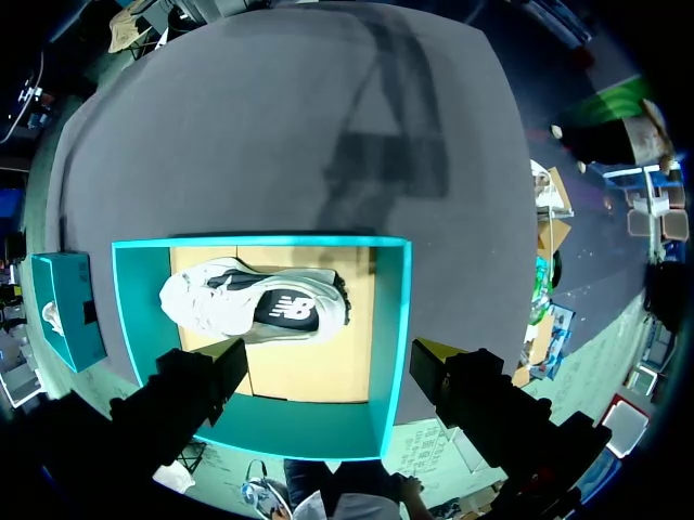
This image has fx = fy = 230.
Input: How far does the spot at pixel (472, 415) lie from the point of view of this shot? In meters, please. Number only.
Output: 0.050
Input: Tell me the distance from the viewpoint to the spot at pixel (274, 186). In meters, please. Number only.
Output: 0.330
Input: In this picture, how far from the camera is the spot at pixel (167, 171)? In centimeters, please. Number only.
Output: 32.2
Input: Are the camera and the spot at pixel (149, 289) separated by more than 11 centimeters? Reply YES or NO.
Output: YES.
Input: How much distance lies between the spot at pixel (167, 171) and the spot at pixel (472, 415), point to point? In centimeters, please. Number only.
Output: 50.3
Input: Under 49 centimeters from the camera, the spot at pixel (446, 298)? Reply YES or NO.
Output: YES.
